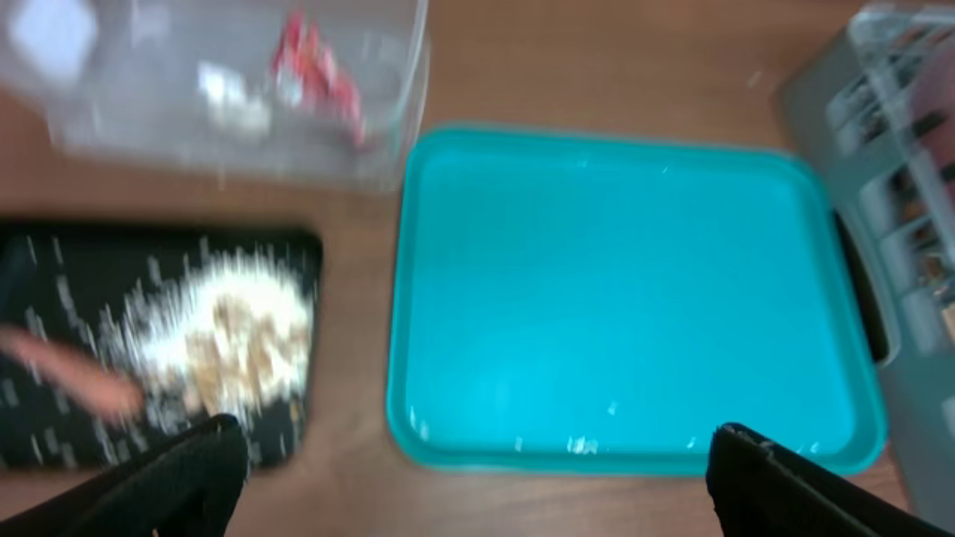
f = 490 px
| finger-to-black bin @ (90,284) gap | 42.6 centimetres |
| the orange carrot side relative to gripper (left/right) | left |
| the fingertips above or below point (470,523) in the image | above |
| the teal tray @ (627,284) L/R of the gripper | right |
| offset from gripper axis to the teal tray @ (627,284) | right 13.4 centimetres, down 13.2 centimetres |
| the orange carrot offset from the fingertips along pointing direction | 21.7 centimetres |
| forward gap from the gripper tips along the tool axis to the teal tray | 31.8 centimetres |
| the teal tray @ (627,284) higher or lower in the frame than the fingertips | higher |
